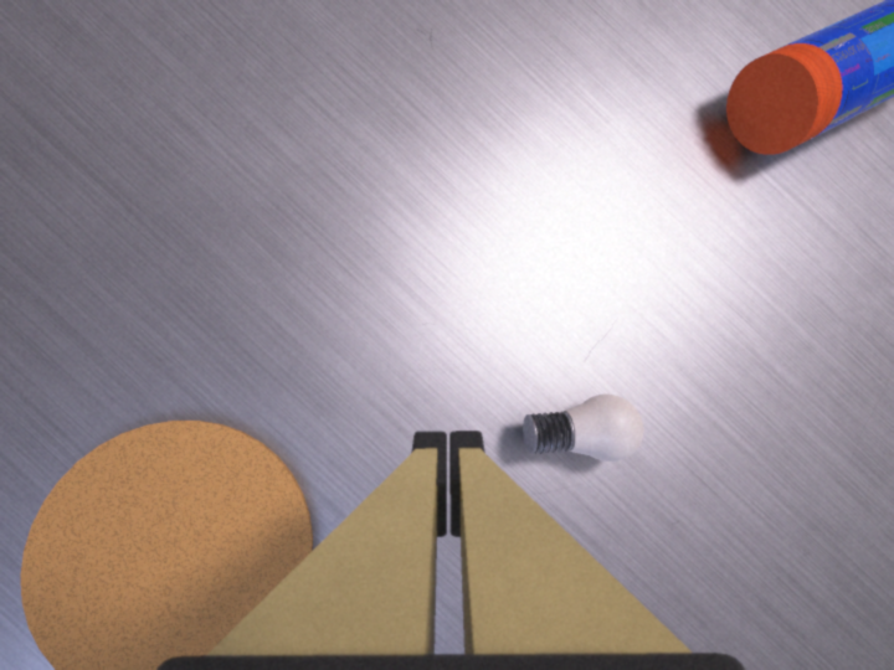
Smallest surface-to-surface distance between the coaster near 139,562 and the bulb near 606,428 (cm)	9.4
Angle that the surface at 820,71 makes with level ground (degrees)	1
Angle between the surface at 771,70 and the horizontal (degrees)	90
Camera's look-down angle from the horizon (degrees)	78
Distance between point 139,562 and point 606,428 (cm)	18.7
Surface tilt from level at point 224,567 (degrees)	0
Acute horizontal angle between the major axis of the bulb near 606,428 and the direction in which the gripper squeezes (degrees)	4
